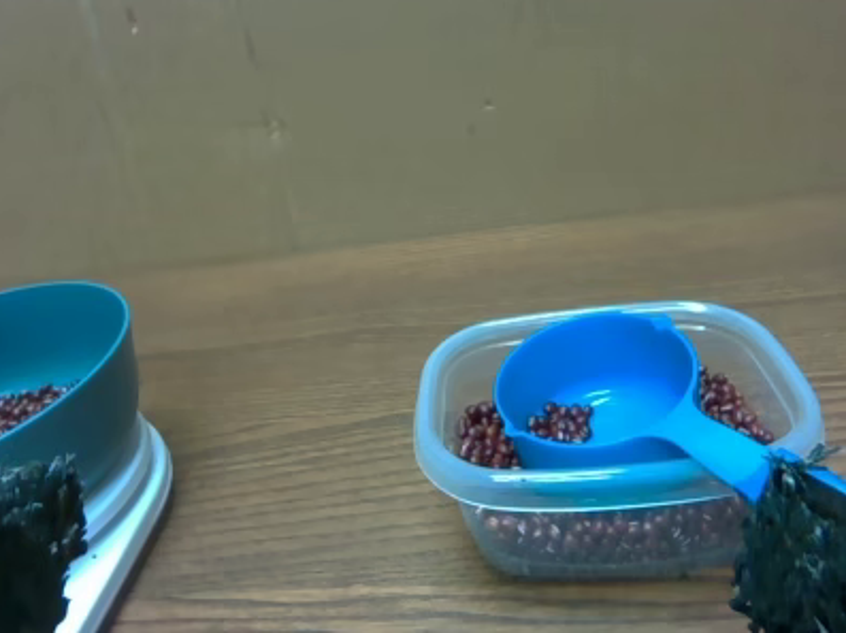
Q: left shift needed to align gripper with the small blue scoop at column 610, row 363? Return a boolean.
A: False
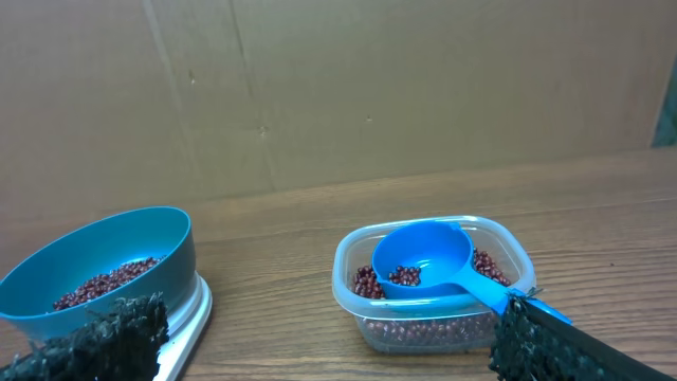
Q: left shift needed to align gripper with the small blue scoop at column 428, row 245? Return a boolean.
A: False
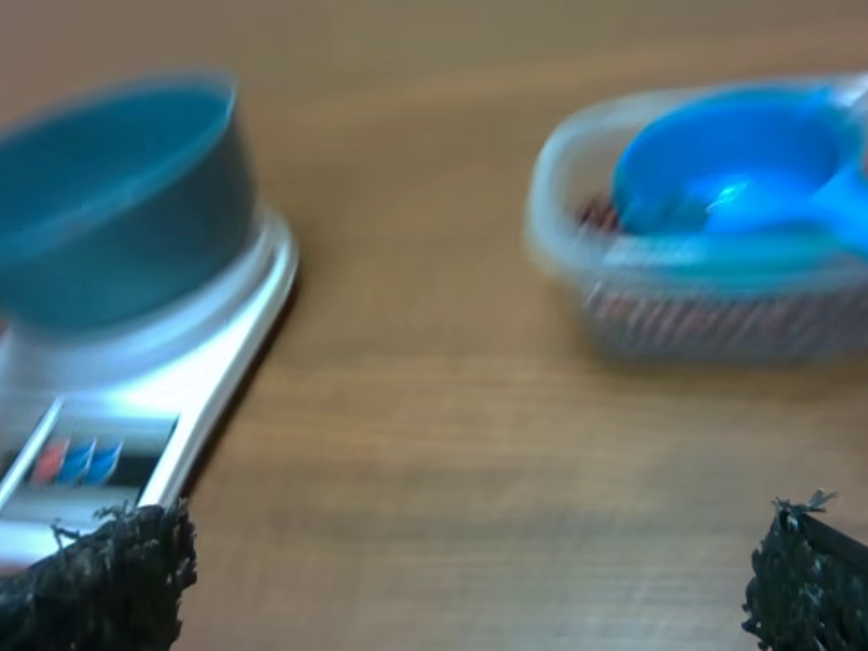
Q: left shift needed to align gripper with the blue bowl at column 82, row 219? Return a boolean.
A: True
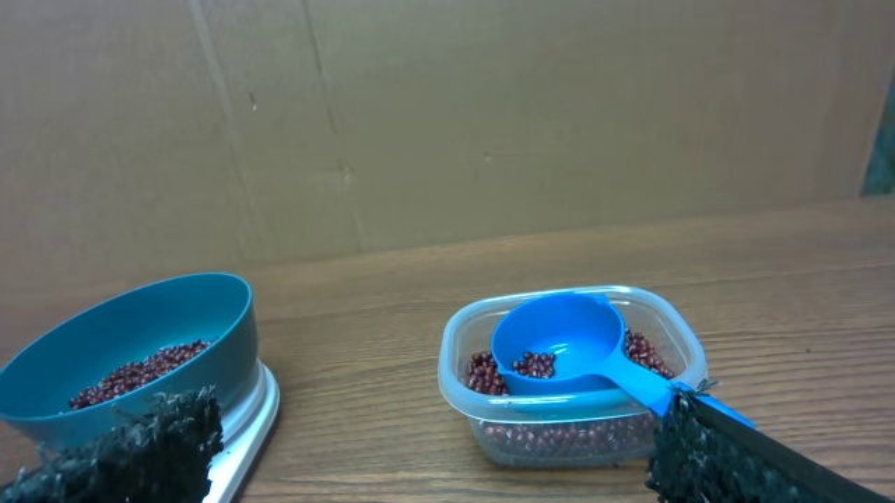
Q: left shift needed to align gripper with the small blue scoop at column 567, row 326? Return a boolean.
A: False
